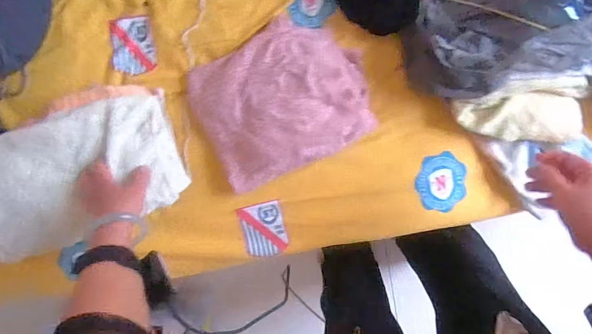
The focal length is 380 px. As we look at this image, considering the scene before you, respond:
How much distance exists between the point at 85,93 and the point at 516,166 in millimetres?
639

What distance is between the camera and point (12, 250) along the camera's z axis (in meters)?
0.589

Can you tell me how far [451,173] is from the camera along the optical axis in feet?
1.869

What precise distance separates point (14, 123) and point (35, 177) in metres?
0.122

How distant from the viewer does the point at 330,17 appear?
56.4 cm

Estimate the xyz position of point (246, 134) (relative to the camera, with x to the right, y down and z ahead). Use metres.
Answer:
(-0.073, -0.049, 0.562)

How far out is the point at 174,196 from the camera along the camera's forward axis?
1.875 feet

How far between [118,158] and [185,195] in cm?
12.7

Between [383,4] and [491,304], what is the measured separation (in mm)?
500

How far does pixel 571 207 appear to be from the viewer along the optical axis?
0.377 meters

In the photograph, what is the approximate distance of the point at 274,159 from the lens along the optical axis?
1.802ft

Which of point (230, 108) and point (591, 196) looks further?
point (230, 108)

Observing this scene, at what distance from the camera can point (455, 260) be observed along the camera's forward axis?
2.232 ft

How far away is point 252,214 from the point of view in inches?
24.06

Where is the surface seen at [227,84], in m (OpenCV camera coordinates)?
(-0.101, -0.122, 0.561)

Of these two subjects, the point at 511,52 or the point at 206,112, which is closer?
the point at 511,52

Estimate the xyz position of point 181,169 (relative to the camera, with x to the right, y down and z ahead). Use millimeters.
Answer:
(-175, 4, 585)

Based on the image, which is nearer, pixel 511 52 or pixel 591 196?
pixel 591 196

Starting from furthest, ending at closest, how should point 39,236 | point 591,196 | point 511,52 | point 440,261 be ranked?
point 440,261, point 39,236, point 511,52, point 591,196

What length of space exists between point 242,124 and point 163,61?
6.69 inches

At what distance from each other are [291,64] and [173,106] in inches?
8.09

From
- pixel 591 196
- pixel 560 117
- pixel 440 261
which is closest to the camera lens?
pixel 591 196

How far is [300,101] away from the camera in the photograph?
0.543m
